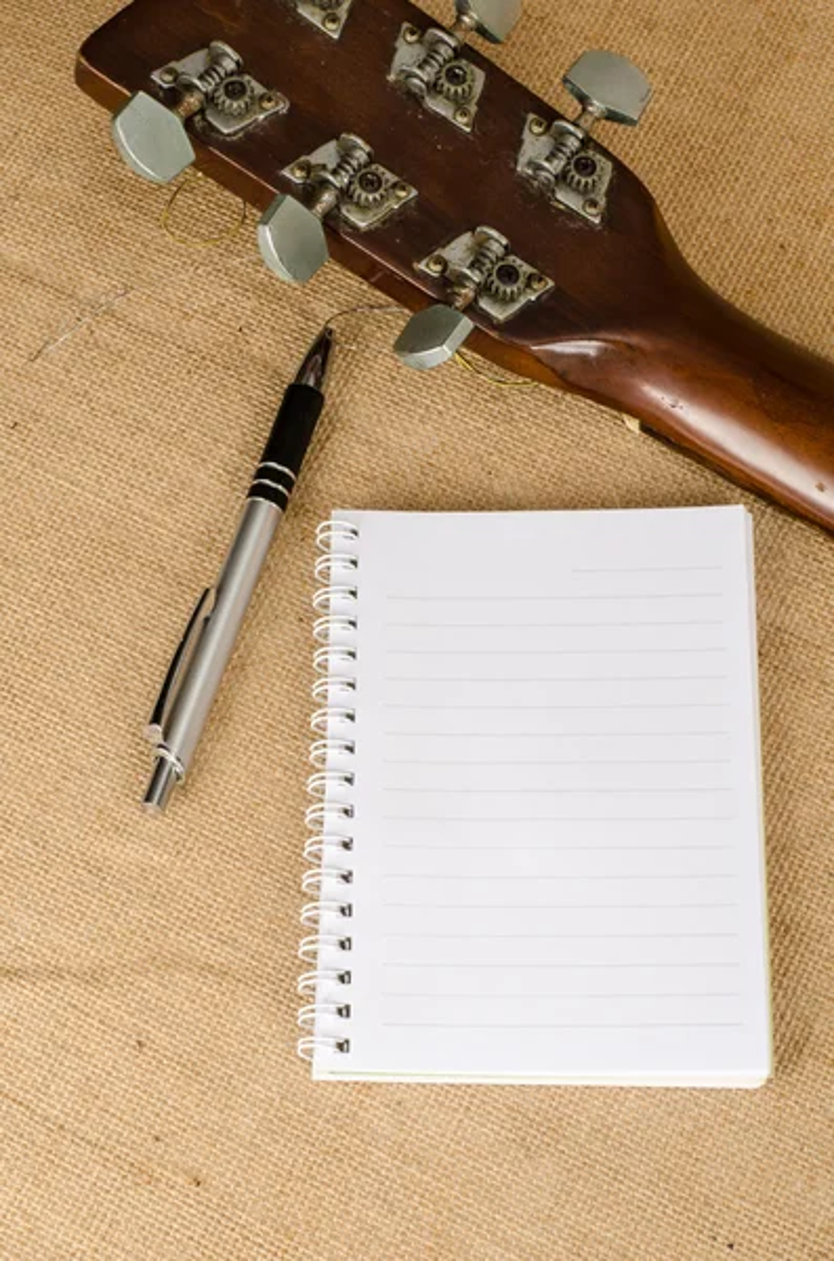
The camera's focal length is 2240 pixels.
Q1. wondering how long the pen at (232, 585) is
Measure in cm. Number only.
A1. 13.7

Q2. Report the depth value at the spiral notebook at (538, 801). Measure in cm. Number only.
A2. 58.8

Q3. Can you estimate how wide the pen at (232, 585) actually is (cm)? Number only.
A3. 1.0

